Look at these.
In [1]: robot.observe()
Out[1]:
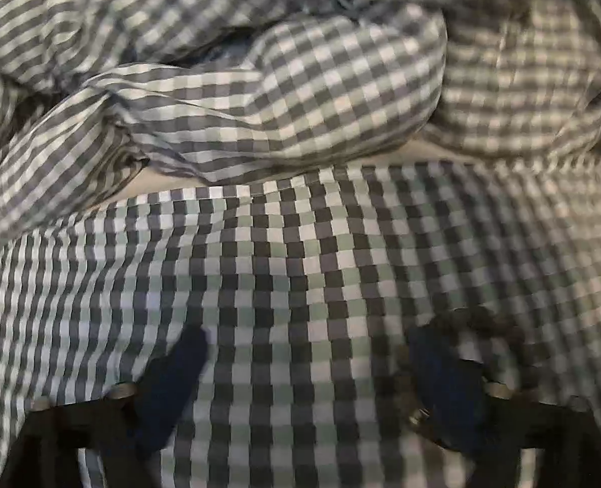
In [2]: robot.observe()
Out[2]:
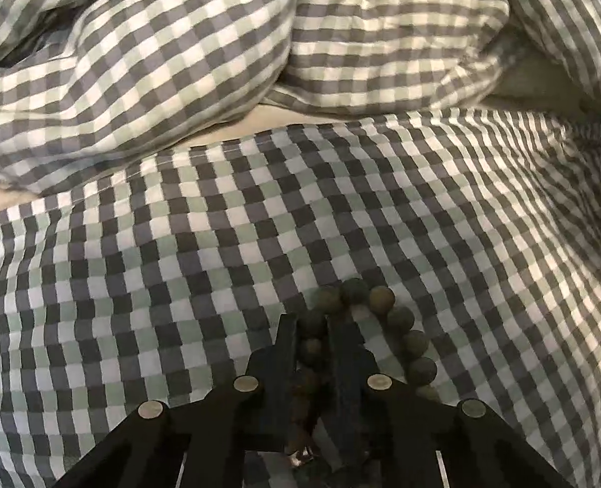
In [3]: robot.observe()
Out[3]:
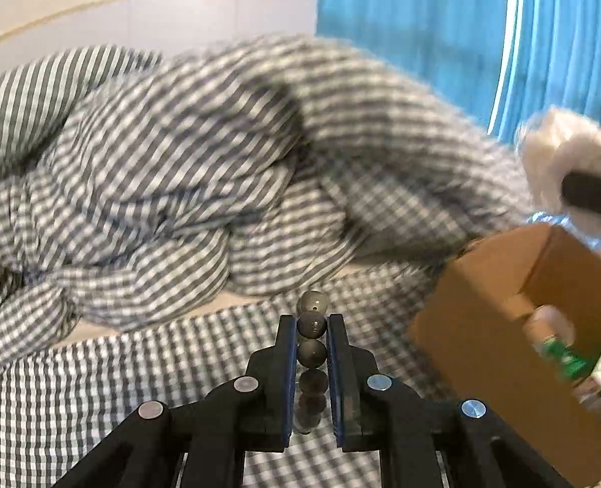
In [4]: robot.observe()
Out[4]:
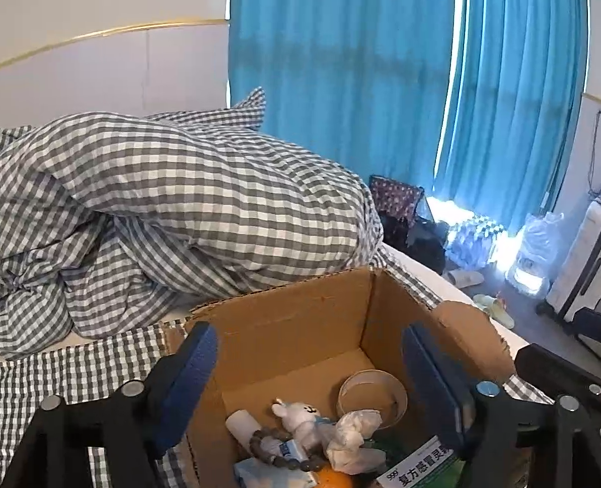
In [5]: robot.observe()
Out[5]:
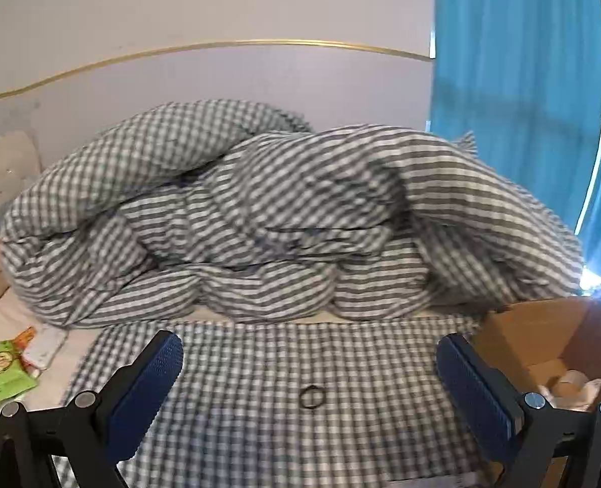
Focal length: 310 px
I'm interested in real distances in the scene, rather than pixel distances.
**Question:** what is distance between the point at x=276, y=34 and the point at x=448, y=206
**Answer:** 107.9 centimeters

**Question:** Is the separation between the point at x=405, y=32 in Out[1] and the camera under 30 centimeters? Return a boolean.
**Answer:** true

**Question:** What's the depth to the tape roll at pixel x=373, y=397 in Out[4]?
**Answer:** 36.0 centimeters

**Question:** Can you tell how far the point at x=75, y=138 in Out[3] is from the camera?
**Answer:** 29.7 centimeters

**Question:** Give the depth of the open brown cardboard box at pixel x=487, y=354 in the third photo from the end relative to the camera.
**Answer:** 23.8 centimeters

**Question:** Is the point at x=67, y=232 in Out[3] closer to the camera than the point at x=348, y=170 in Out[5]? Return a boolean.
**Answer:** true

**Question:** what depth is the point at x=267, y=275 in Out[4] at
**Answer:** 33.4 centimeters

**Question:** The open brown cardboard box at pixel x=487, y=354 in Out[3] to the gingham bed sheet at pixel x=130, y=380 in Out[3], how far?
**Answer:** 40.1 centimeters

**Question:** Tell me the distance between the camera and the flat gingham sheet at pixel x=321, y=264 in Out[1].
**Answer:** 16.9 centimeters

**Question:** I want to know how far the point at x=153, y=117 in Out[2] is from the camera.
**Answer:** 14.0 centimeters

